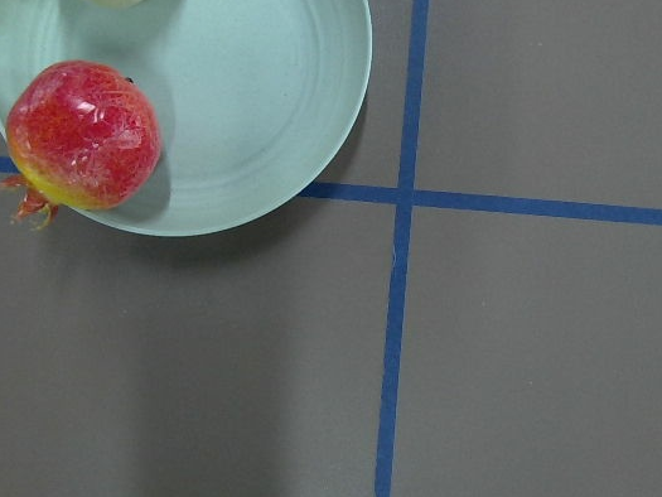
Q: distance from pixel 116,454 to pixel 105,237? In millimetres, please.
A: 136 mm
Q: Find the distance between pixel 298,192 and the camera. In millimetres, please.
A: 342 mm
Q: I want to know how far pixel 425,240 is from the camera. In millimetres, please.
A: 370 mm
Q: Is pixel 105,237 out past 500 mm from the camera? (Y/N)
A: N
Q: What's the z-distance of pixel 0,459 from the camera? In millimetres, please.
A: 368 mm
